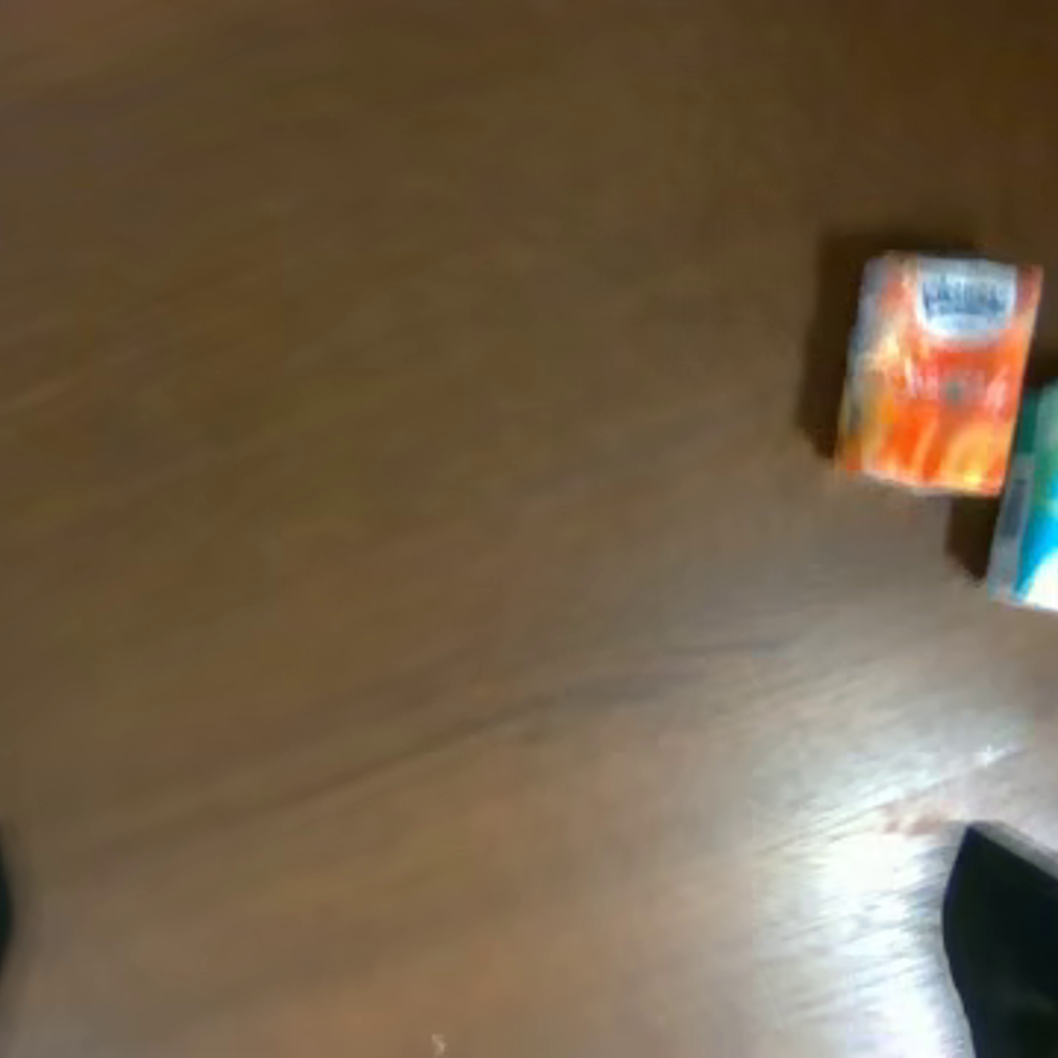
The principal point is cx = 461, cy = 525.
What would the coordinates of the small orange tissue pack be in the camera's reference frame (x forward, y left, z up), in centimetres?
(32.0, -16.5, 7.3)

